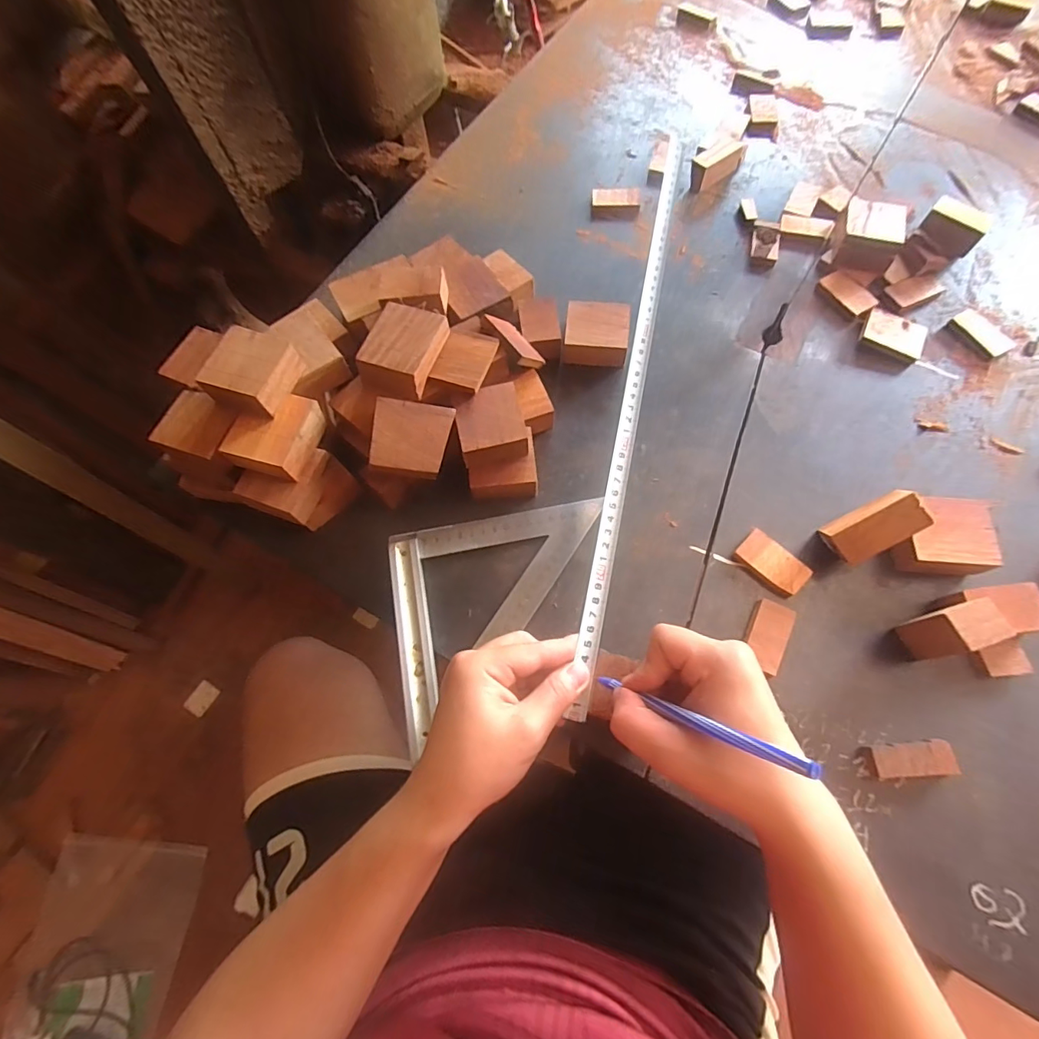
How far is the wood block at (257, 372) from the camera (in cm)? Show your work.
Endpoints: (214, 348), (291, 394)
Physical span: about 6.9 cm
Span in pixels = sqrt((291 - 214)^2 + (394 - 348)^2) = 90 px
Focal length: about 500 px
Depth = focal length * physical span / span in pixels = 500 * 6.9 / 90 = 38.3 cm
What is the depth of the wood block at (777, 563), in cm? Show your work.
Endpoints: (743, 540), (803, 587)
Physical span: about 6.2 cm
Span in pixels = sqrt((803 - 743)^2 + (587 - 540)^2) = 76 px
Depth = focal length * physical span / span in pixels = 500 * 6.2 / 76 = 40.8 cm
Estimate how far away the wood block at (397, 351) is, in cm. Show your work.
Endpoints: (419, 308), (380, 395)
Physical span: about 8.1 cm
Span in pixels = sqrt((419 - 380)^2 + (395 - 308)^2) = 95 px
Depth = focal length * physical span / span in pixels = 500 * 8.1 / 95 = 42.6 cm
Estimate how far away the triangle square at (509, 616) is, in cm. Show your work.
Endpoints: (598, 498), (406, 735)
Physical span: about 24.4 cm
Span in pixels = sqrt((598 - 406)^2 + (735 - 498)^2) = 305 px
Depth = focal length * physical span / span in pixels = 500 * 24.4 / 305 = 40.0 cm
